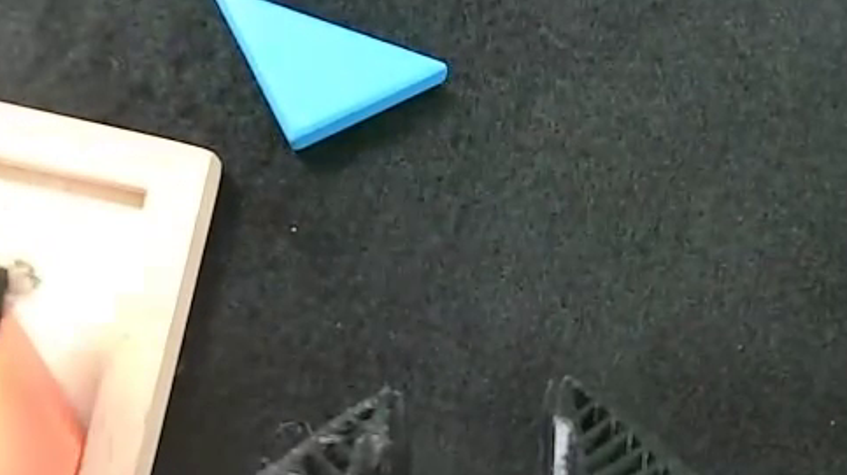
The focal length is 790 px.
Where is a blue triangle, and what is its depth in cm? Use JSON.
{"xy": [330, 69], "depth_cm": 15.4}
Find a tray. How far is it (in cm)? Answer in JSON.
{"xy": [156, 305], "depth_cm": 15.1}
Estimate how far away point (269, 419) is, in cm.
15.4
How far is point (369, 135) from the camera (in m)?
0.16
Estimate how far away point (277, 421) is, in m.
0.15
